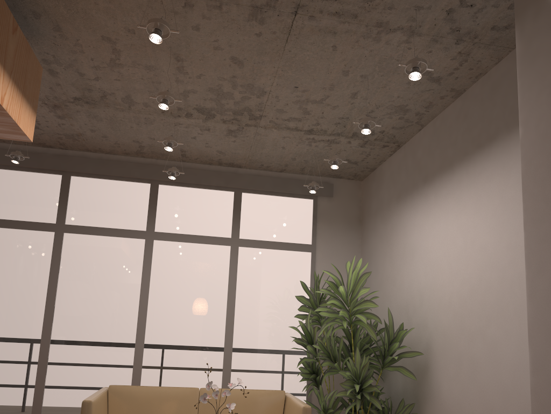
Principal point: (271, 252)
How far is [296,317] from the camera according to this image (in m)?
5.53

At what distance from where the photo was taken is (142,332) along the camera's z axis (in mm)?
5481

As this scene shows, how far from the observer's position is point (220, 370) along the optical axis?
5568 mm

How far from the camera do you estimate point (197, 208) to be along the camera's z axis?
5.82m

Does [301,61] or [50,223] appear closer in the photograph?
[301,61]

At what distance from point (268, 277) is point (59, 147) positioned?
2.93 meters

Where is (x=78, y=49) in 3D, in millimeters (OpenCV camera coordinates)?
(-1464, -1539, 3591)

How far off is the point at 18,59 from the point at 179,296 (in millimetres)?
3161

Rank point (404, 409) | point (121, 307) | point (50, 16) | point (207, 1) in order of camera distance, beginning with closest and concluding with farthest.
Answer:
1. point (207, 1)
2. point (50, 16)
3. point (404, 409)
4. point (121, 307)

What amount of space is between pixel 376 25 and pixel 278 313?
3.52 metres

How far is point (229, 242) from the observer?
19.1 feet

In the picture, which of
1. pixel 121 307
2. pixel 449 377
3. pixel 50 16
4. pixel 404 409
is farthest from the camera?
pixel 121 307

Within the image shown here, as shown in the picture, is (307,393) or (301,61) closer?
(301,61)

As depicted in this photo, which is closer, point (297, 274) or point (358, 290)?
point (358, 290)

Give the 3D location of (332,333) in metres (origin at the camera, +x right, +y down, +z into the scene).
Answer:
(0.53, 0.71, 4.18)

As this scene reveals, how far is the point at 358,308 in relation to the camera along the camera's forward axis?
421 cm

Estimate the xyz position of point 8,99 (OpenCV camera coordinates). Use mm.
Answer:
(-1629, -950, 2941)

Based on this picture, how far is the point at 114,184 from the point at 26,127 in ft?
8.02

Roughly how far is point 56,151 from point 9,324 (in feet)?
6.79

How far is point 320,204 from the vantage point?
6111 mm

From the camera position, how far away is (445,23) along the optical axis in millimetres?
3097

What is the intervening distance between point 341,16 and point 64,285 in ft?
13.6

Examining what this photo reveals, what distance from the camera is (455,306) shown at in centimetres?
382
